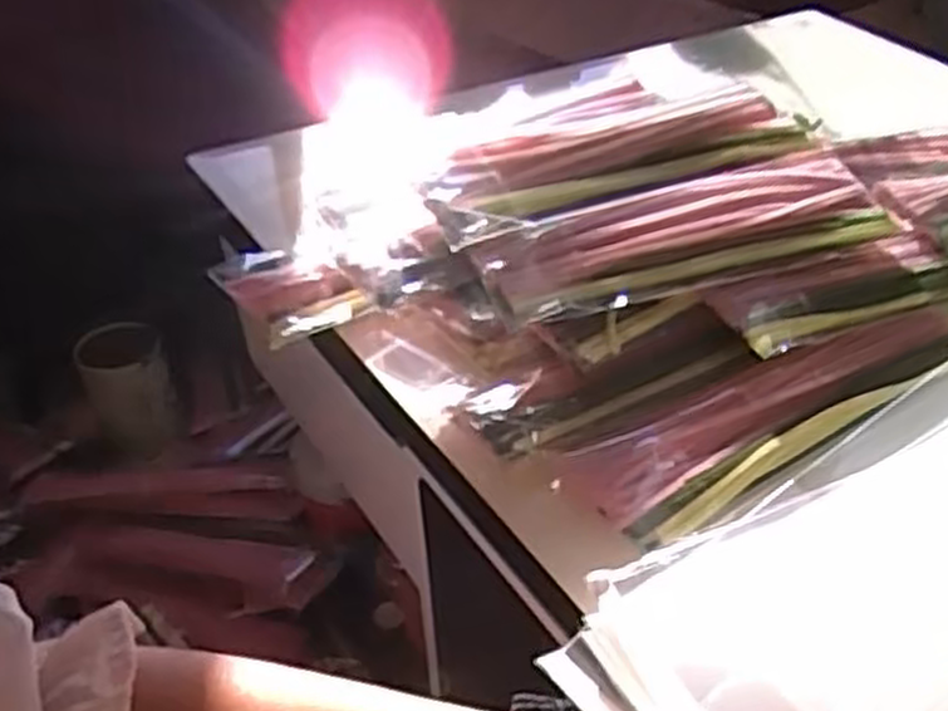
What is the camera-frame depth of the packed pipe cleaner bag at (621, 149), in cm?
67.0
